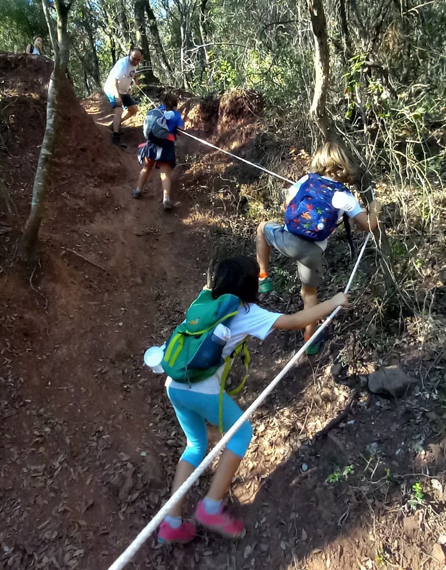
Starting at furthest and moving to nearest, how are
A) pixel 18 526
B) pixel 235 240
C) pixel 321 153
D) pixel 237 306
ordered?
pixel 235 240, pixel 321 153, pixel 18 526, pixel 237 306

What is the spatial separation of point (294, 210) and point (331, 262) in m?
1.68

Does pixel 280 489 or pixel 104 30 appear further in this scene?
pixel 104 30

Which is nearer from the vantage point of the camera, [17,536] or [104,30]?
[17,536]

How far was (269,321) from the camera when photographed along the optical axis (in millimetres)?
2275

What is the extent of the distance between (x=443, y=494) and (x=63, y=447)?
8.35 ft

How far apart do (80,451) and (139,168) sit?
4.78 metres

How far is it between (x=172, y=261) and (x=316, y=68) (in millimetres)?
2985

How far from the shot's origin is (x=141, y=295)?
4.73 metres

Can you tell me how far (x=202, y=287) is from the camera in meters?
5.05

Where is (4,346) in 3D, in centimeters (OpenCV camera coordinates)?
(-182, 51, 351)

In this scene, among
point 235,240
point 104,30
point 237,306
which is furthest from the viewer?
point 104,30

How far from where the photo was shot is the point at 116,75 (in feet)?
22.8

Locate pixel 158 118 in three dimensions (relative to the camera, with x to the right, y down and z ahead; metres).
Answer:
(-0.86, -2.21, 5.60)

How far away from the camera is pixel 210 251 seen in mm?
5492

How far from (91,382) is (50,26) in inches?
133

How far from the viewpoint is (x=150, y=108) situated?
27.2 ft

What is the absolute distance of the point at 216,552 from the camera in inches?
104

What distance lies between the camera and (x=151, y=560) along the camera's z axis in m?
2.60

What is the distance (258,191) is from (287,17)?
2426 mm

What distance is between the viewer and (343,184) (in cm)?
315

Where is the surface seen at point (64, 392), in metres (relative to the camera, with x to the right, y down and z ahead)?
(-1.30, 0.88, 3.46)

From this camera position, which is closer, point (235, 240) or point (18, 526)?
point (18, 526)
